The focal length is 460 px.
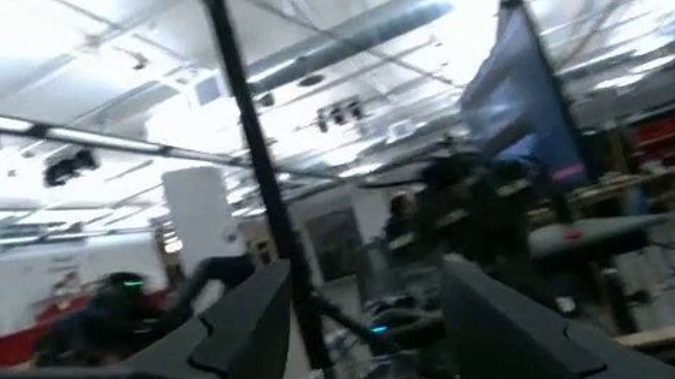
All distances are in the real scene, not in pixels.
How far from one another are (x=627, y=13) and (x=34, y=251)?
6.261 m

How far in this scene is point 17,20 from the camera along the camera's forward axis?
9.299ft

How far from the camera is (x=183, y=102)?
13.487 feet

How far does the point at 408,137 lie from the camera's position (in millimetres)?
5299

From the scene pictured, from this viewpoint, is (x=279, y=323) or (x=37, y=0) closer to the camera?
(x=279, y=323)

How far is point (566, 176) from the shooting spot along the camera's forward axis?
1094 millimetres

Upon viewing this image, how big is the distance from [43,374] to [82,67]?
3956 mm

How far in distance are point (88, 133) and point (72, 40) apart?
1.026 m

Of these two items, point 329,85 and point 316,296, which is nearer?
point 316,296

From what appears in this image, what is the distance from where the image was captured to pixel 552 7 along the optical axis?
4459 mm

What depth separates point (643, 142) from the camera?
498.2 cm

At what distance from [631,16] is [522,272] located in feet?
16.974

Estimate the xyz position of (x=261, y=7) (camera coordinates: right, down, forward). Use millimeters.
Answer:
(-573, -1356, 3438)

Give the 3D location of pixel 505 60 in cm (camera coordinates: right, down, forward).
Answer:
(47.7, -36.6, 132.1)

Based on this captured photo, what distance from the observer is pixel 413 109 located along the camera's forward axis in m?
5.177

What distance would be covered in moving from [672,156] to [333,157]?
3591mm

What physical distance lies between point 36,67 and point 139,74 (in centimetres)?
72.2

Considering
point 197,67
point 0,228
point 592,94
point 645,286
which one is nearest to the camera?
point 645,286

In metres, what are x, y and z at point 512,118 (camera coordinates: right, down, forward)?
(0.502, -0.204, 1.333)

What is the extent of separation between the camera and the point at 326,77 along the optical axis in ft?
15.284

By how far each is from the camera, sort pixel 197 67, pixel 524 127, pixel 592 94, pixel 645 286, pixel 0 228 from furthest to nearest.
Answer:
pixel 592 94 > pixel 0 228 > pixel 197 67 > pixel 645 286 > pixel 524 127

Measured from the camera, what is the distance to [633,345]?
2.354 feet
